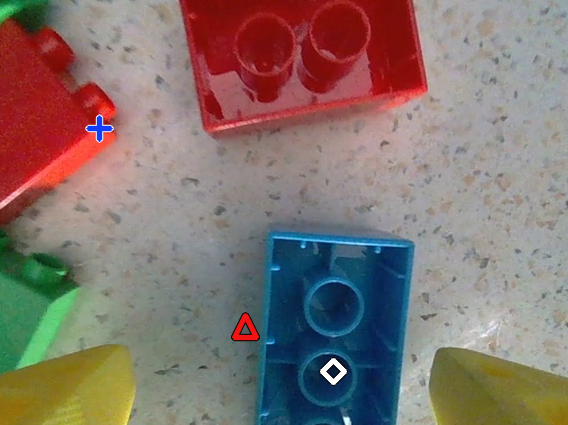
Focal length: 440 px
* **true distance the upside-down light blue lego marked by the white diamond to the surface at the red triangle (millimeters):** 27
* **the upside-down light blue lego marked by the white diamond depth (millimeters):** 102
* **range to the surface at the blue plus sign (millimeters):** 99
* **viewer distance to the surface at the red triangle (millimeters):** 117
